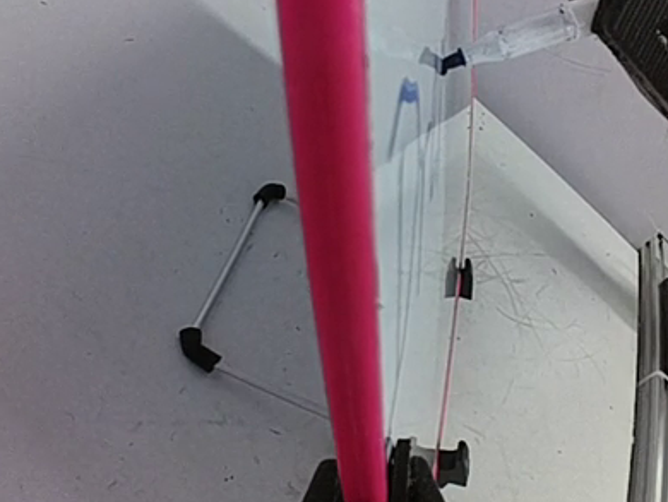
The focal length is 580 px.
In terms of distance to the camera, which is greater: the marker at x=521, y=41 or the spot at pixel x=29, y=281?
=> spot at pixel x=29, y=281
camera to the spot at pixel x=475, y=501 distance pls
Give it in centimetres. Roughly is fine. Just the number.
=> 33
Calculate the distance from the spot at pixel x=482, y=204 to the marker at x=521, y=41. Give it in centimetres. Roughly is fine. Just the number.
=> 46
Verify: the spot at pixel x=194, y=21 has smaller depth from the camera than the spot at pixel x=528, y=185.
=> yes
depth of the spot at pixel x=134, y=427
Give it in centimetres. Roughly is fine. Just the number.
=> 26
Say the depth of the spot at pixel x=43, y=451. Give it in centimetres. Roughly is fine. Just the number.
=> 23
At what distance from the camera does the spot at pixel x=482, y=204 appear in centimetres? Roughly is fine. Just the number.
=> 58
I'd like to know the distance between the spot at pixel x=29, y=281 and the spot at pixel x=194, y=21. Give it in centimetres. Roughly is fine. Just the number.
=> 34
